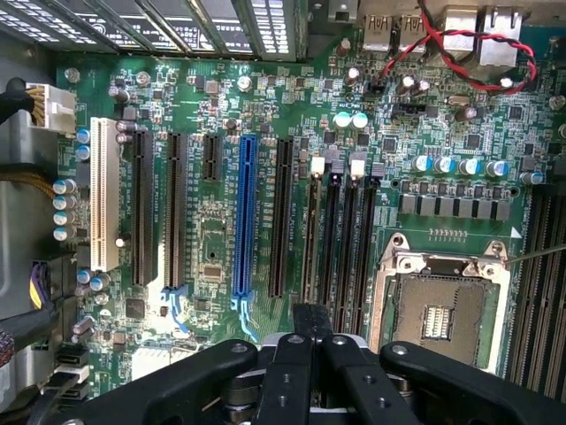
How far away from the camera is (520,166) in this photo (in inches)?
7.59

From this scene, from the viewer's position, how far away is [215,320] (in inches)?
8.46

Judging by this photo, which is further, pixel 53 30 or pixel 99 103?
pixel 99 103

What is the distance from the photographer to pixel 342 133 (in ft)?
0.646

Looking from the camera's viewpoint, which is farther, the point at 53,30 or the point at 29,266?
the point at 29,266

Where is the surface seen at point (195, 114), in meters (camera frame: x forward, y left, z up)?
(0.200, 0.050, 0.059)

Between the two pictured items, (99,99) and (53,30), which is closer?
(53,30)

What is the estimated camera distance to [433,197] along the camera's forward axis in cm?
19.6

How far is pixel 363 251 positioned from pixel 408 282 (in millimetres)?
32

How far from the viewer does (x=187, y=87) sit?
0.652 ft

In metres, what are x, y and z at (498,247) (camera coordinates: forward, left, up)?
(0.199, -0.125, -0.018)

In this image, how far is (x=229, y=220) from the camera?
8.15 inches

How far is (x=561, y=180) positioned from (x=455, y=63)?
88 mm

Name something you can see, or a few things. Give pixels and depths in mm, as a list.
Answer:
- ram (309, 235): 202 mm
- empty CPU socket (438, 313): 204 mm

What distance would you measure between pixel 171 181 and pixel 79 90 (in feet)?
0.255

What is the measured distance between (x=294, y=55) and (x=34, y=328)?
0.181 meters

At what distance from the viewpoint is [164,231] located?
0.205 metres

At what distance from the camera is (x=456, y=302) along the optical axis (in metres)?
0.203
